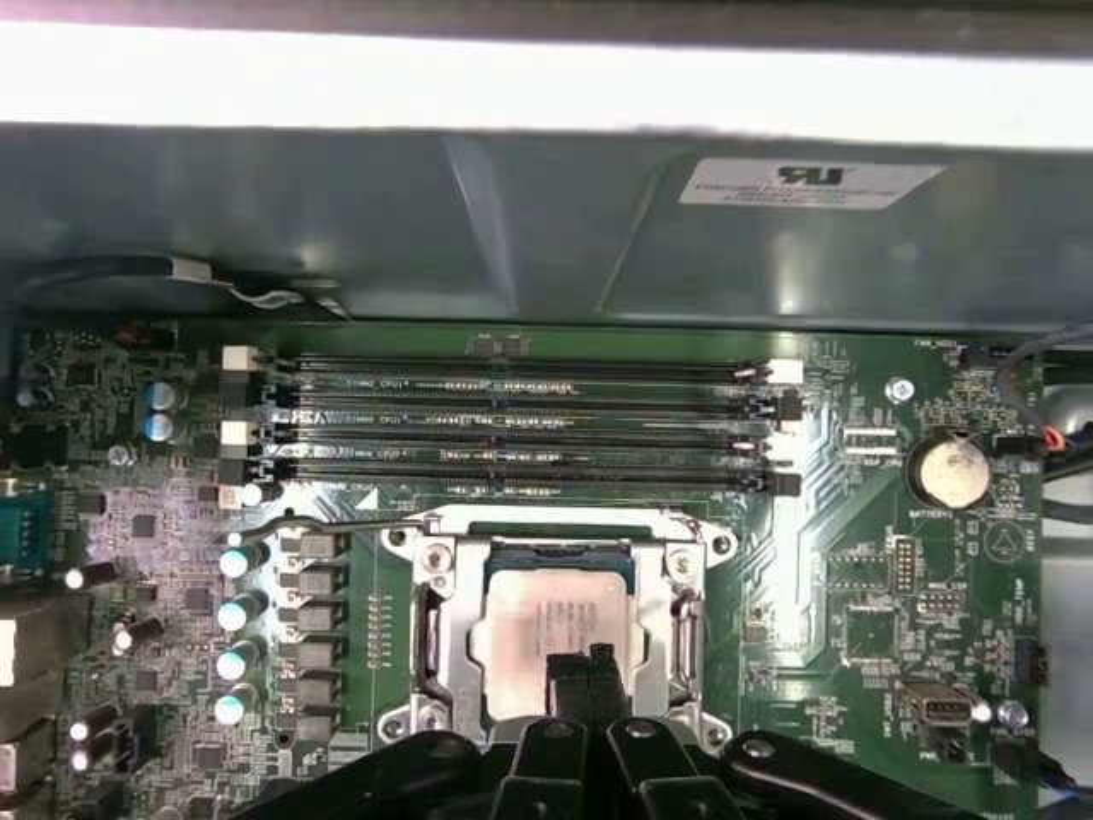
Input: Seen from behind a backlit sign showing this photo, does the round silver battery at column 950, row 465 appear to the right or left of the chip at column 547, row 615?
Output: Left
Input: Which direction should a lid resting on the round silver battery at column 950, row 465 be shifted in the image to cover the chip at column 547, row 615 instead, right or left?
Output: Left
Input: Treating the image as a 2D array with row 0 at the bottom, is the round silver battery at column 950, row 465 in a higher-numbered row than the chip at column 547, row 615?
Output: Yes
